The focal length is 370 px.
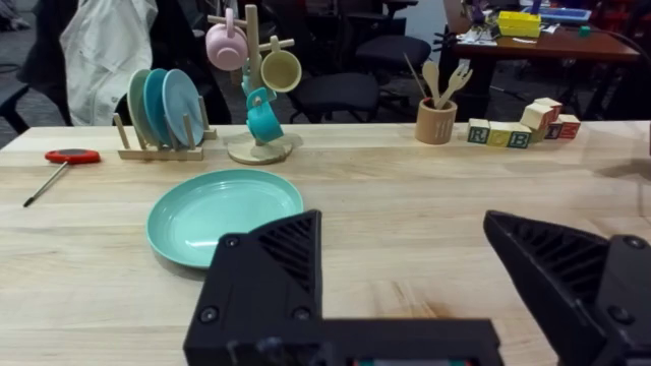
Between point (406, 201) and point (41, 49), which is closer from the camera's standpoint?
point (406, 201)

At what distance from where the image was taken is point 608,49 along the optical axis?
1502 mm

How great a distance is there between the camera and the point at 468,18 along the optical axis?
163.0 cm

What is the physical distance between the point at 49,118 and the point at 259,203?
2.53m

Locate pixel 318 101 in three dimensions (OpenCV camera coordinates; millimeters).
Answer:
(-19, -445, 1921)

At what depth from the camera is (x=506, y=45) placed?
1527mm

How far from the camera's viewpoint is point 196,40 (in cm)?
136.8

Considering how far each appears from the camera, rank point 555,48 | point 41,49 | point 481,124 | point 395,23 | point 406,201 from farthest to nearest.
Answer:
1. point 395,23
2. point 555,48
3. point 41,49
4. point 481,124
5. point 406,201

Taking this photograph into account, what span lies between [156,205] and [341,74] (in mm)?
1971

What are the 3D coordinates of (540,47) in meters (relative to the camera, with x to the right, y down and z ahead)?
(0.896, -0.574, 1.522)

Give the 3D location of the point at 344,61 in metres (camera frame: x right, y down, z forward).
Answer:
(0.143, -0.828, 2.445)

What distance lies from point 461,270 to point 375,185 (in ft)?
0.56

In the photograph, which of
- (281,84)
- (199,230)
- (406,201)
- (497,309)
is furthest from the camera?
(281,84)

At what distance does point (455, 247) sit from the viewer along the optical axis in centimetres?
41.6

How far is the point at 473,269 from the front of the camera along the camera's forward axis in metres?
0.39

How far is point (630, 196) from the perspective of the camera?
49.4 centimetres

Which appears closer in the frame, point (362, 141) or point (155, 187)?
point (155, 187)

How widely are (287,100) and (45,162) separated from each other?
2.23 metres

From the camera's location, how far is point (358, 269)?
1.276 feet

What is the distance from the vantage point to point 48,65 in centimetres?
118.3

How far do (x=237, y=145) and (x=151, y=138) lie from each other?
12.5 cm

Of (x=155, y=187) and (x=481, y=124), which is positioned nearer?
(x=155, y=187)

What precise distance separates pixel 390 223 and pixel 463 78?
287mm
